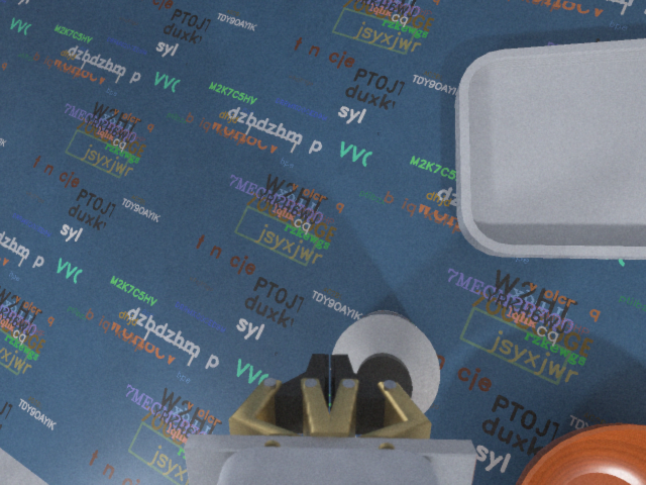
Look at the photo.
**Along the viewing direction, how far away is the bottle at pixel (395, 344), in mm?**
213 mm

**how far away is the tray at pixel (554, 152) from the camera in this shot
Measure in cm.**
32.5 cm

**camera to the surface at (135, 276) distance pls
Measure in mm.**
381 mm

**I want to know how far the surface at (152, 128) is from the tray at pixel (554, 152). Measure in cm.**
41.1 cm

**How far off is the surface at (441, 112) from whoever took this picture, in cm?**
35.1 cm

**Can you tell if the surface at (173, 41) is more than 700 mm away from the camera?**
no

